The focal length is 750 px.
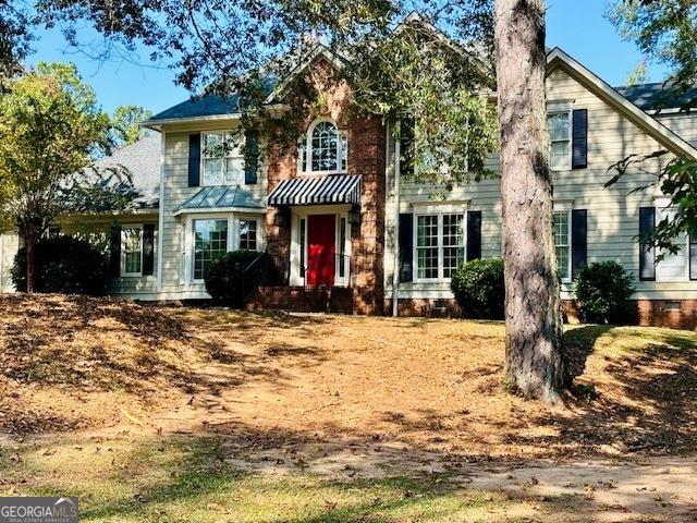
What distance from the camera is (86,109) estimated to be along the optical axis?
1001 inches

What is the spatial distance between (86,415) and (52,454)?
2.05 meters

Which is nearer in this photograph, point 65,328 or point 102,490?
point 102,490

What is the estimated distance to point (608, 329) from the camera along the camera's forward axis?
51.1 feet

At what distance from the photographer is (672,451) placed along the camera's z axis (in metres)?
8.30

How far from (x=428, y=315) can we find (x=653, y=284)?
577 cm

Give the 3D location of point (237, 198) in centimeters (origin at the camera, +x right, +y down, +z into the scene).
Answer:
(-326, -185, 2205)

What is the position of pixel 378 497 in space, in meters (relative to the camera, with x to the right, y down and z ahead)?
(0.21, 1.69, 5.34)

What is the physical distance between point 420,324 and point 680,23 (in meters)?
10.0

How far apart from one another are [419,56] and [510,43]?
4.57 metres

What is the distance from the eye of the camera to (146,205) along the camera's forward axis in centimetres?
2409

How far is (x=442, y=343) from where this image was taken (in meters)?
13.4

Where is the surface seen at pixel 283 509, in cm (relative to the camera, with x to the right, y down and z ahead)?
(-44, 167, 502)

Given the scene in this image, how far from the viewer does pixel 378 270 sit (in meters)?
20.4

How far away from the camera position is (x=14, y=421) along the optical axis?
7.98m

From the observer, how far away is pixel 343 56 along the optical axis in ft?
49.3

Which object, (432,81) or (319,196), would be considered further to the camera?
(319,196)

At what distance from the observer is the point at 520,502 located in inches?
203

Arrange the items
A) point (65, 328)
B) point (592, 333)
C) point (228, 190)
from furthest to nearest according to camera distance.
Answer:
point (228, 190) > point (592, 333) > point (65, 328)

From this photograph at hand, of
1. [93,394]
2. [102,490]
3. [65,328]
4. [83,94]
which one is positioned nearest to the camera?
[102,490]

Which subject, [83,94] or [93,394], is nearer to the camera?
[93,394]

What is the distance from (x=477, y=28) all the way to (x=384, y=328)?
21.2ft

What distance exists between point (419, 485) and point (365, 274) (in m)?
14.4
